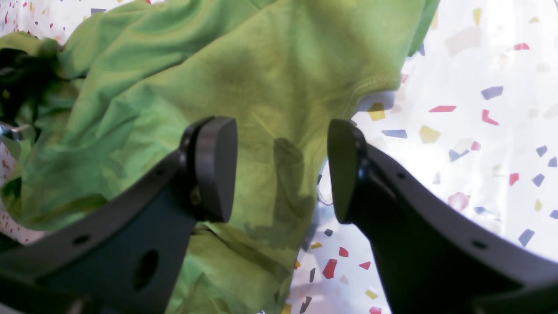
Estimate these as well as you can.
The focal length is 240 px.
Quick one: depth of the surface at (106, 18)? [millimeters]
Somewhere near 211 millimeters.
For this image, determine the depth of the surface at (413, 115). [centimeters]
Roughly 16.3 centimeters.
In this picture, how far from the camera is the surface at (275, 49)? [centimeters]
Somewhere near 15.5 centimeters.
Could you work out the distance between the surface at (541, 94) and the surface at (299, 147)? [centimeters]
Looks like 14.7 centimeters.
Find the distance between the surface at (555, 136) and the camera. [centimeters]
It's roughly 14.0 centimeters from the lens.
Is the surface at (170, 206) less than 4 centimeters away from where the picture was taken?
No
